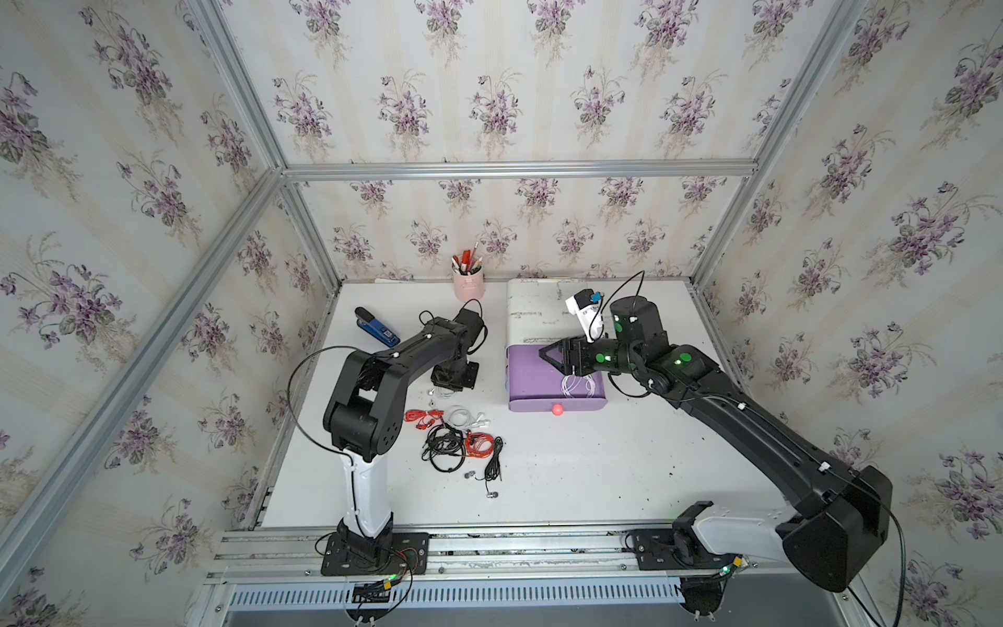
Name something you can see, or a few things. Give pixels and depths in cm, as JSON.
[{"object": "blue stapler", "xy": [365, 320], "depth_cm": 107.5}, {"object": "aluminium frame rail", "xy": [292, 172], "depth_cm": 95.3}, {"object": "red pens in cup", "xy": [465, 264], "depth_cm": 113.7}]
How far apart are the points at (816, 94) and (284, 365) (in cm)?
139.1
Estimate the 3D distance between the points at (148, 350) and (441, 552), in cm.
62.0
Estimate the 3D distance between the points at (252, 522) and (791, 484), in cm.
97.7
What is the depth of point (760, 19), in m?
0.76
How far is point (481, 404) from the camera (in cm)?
95.4
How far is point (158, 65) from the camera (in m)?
0.64
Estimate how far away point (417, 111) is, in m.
0.88
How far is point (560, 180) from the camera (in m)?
1.03
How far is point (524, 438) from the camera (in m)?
0.90
